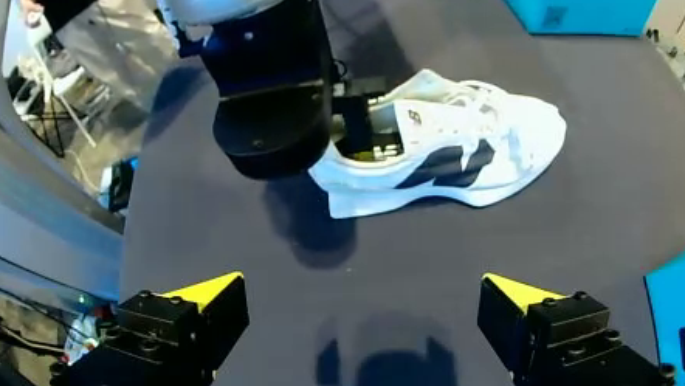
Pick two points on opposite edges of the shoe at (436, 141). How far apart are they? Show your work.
True span ~ 12.6 cm
Endpoints: (430, 69), (441, 196)
Span in the image = sqrt((441 - 430)**2 + (196 - 69)**2) = 127 px
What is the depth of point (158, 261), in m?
0.329
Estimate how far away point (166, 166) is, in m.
0.397
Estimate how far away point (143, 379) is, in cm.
4.6
